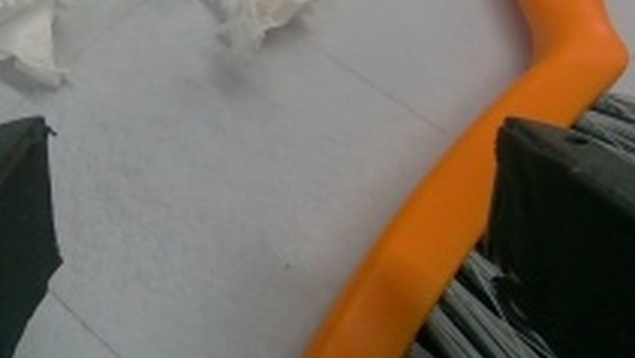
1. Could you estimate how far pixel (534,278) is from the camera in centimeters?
About 9.4 centimeters.
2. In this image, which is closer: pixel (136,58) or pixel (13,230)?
Pixel (13,230).
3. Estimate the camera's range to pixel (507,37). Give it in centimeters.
About 18.8 centimeters.
